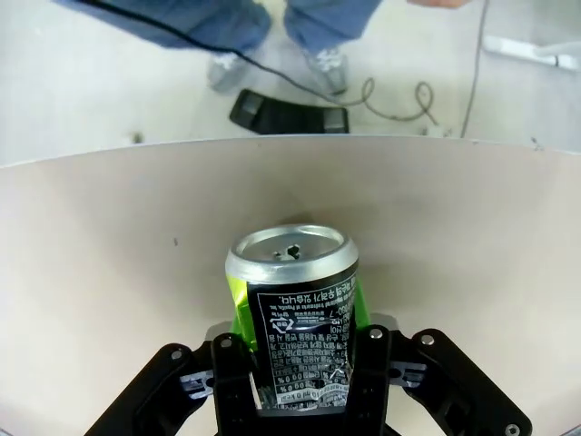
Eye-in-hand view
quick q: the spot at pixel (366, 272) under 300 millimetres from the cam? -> yes
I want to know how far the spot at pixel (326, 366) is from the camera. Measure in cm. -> approximately 10.9 centimetres
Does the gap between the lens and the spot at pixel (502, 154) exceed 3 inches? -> yes
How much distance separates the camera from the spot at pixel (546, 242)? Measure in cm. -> approximately 14.6 centimetres
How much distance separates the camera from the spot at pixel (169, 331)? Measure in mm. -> approximately 166 millimetres
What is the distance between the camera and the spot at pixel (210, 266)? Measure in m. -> approximately 0.153 metres
